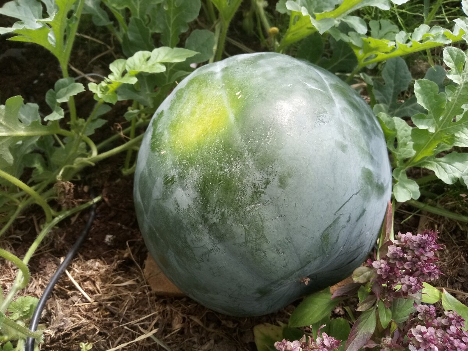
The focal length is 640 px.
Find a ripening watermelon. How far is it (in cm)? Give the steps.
Position in the image: (261, 182)
Edge pixels: (181, 288), (338, 79)
Span in pixels = √((338 − 181)² + (288 − 79)²) = 261 px
True span ≈ 22.1 cm
Depth = focal length × true span / span in pixels = 640 × 22.1 / 261 = 54.2 cm
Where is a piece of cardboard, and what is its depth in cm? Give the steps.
Position in the image: (172, 290)
Edge pixels: (144, 277), (351, 281)
Span in pixels = √((351 − 144)² + (281 − 277)²) = 207 px
True span ≈ 21.5 cm
Depth = focal length × true span / span in pixels = 640 × 21.5 / 207 = 66.5 cm
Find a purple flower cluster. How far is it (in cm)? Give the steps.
Position in the image: (406, 265)
Edge pixels: (376, 294), (436, 234)
Span in pixels = √((436 − 376)² + (294 − 234)²) = 85 px
True span ≈ 6.8 cm
Depth = focal length × true span / span in pixels = 640 × 6.8 / 85 = 51.2 cm
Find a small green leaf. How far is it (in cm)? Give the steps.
Position in the image: (395, 89)
Edge pixels: (390, 59), (399, 116)
Span in pixels = √((399 − 390)² + (116 − 59)²) = 58 px
True span ≈ 6.1 cm
Depth = focal length × true span / span in pixels = 640 × 6.1 / 58 = 67.3 cm
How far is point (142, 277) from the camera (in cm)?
67.6
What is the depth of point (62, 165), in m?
0.674
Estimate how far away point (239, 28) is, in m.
0.820
